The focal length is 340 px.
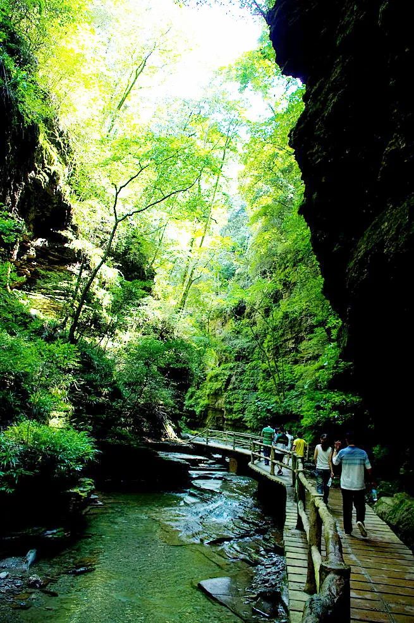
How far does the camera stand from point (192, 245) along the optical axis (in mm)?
27812

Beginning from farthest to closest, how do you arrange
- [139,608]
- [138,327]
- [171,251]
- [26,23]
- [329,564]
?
[171,251]
[138,327]
[26,23]
[139,608]
[329,564]

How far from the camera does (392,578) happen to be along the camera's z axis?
415cm

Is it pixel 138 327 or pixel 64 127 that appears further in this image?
pixel 138 327

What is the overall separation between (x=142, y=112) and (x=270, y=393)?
61.0ft

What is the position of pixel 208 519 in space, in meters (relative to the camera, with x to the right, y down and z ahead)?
(0.04, 6.17, 10.09)

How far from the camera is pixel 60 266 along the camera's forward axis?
15.6 metres

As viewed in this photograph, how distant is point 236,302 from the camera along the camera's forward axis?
2244 cm

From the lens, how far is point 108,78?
1833 centimetres

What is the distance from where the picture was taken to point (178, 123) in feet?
92.6

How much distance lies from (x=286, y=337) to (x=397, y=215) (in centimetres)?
1489

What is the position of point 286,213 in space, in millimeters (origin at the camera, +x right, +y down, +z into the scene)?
(4518, -5620, 19469)

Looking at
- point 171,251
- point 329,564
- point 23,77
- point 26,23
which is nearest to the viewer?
point 329,564

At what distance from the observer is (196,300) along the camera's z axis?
93.1 feet

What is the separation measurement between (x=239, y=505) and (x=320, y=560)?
9374mm

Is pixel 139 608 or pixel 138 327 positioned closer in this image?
pixel 139 608

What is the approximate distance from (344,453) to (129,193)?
17185mm

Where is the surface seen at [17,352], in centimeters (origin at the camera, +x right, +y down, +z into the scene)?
(-471, 103, 846)

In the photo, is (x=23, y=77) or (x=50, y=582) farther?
(x=23, y=77)

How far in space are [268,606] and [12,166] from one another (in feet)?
44.5

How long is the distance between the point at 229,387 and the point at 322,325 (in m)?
8.33

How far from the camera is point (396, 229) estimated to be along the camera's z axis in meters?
5.21

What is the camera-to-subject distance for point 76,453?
845cm
